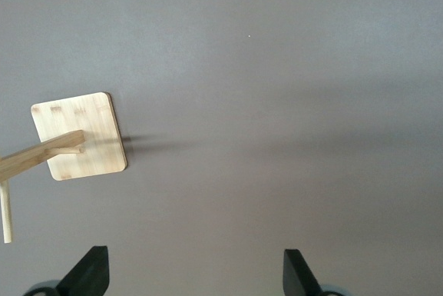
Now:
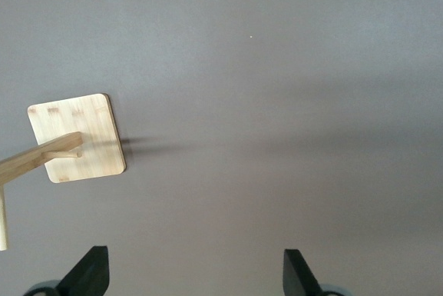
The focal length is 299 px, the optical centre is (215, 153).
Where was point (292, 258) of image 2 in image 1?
on the gripper
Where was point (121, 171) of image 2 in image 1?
[122, 169]
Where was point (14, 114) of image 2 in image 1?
[18, 113]
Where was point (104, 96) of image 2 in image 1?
[105, 95]
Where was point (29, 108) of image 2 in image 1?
[32, 106]
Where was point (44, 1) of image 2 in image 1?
[47, 2]
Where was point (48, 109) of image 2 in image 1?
[51, 108]
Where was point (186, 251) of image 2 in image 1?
[187, 247]
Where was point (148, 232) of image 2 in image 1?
[149, 229]
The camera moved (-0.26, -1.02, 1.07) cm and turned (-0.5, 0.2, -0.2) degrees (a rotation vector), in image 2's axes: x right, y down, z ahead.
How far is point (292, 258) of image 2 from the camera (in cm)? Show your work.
Same point in image 1: it moves with the camera, so can't triangulate
Estimated depth: about 13.7 cm
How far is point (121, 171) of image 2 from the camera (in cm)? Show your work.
Same point in image 1: (122, 169)
Lens distortion: small
Without the rotation = (122, 169) rotated by (0.5, -0.2, 0.2) degrees = (121, 166)
Shift in y = 166 - 171 = -5 px, too small to triangulate
Estimated depth: about 59.2 cm
